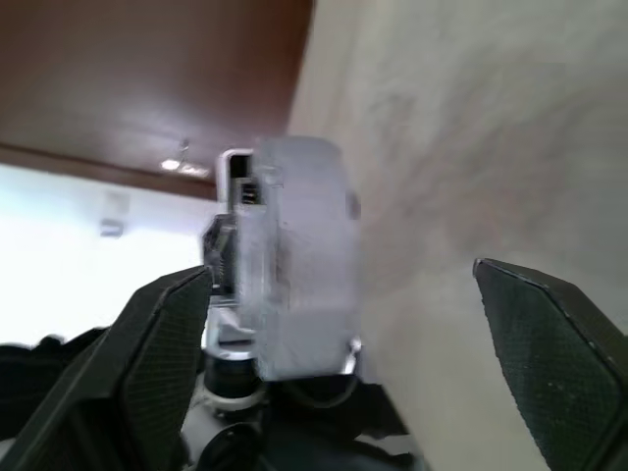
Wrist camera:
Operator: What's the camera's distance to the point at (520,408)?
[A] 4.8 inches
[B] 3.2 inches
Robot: [B]
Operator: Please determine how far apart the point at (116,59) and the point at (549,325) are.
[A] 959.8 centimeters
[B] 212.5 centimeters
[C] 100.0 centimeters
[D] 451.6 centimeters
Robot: [C]
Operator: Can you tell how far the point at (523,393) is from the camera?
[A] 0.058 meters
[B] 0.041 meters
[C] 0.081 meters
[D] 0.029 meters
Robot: [C]
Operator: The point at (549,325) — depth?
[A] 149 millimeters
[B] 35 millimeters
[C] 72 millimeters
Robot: [C]
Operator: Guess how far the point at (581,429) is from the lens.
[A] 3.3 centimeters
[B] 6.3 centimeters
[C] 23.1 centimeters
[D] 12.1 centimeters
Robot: [B]
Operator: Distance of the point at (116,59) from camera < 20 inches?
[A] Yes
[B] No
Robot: [B]
